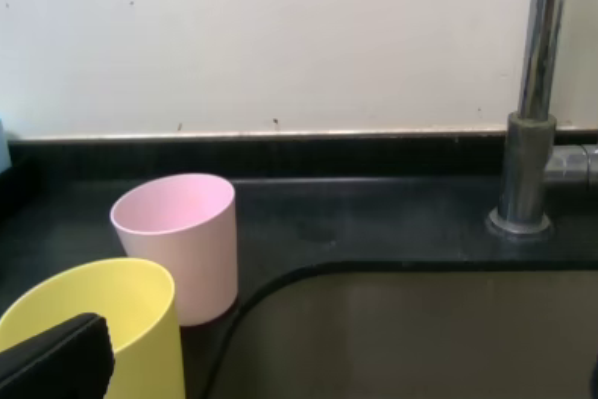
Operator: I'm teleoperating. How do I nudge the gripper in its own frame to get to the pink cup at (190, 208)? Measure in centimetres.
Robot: In the tool frame, the offset from the fingertips to the pink cup at (190, 208) is 11.4 cm left, 10.3 cm down and 21.7 cm forward.
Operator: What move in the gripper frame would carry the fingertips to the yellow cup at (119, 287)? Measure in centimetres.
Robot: Shift 12.7 cm left, 10.0 cm down and 13.3 cm forward.
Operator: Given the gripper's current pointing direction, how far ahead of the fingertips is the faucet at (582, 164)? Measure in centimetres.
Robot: Approximately 27.2 cm.
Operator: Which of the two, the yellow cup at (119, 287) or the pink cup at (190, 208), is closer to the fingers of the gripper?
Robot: The nearer one: the yellow cup.
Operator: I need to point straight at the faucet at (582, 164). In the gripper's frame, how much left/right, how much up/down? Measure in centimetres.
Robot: To line the gripper up with the faucet at (582, 164) in its own frame, it should move 17.1 cm right and 9.4 cm down.
